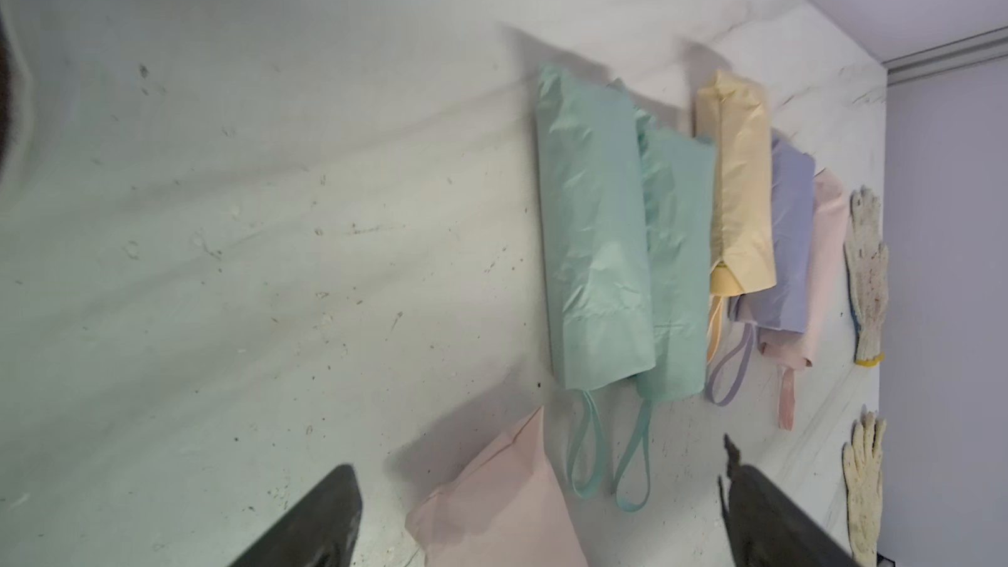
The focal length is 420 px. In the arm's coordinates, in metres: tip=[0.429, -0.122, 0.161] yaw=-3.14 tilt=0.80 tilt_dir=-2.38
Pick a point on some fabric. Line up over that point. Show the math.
Fabric: at (492, 531)
Where the gripper would land: (384, 374)
Gap right in the picture ≈ 0.040 m
Gap up in the picture ≈ -0.067 m
Picture right, in the arm's axes = (cos(yaw), sin(yaw)) = (cos(-3.14), sin(-3.14)) = (-1.000, -0.002)
Picture up, in the arm's axes = (-sin(yaw), cos(yaw)) = (0.002, -1.000)
Move = gap right · picture right + gap up · picture up = 0.040 · (-1.000, -0.002) + (-0.067) · (0.002, -1.000) = (-0.040, 0.067) m
New position = tip + move = (0.429, -0.122) + (-0.040, 0.067) = (0.389, -0.055) m
Distance to move = √((-0.040)² + 0.067²) = 0.078 m
Lined up before the move (within 0.02 m)? 0.078 ≥ 0.02, so no
